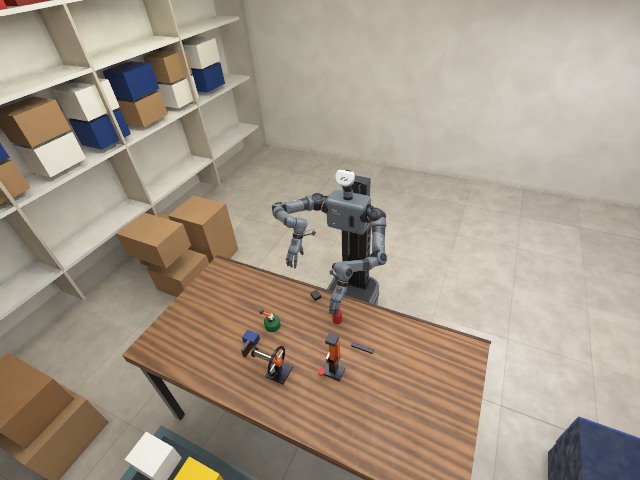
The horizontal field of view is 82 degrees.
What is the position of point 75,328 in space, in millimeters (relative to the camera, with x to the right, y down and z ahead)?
(-2240, 811, 3346)

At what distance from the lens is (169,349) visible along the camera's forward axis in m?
2.123

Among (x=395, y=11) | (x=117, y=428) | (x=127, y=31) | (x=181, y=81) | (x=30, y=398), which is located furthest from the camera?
(x=395, y=11)

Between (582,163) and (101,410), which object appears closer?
(101,410)

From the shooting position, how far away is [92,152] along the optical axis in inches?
125.47

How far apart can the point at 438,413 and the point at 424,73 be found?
3.811 metres

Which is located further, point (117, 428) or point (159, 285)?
point (159, 285)

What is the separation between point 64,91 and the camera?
2.857m

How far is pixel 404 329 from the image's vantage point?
2.135m

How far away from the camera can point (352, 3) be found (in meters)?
4.150

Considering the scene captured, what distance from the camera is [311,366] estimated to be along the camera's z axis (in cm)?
199.0

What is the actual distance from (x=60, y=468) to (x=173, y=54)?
350.9cm

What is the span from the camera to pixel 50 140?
108.88 inches

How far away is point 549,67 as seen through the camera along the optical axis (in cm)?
373.6

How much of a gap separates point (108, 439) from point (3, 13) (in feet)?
9.466

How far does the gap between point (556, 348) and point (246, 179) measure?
4.085 metres

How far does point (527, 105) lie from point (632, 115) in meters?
0.958

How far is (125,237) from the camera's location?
3177 mm

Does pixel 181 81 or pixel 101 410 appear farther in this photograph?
pixel 181 81

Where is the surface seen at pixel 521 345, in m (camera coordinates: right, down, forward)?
(1.631, 0.854, 2.957)

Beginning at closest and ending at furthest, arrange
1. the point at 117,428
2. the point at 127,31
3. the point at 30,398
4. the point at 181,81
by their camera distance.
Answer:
the point at 30,398, the point at 117,428, the point at 127,31, the point at 181,81

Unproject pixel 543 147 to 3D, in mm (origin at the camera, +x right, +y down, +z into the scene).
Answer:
(2583, -1069, 4220)

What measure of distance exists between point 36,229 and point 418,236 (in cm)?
360.4
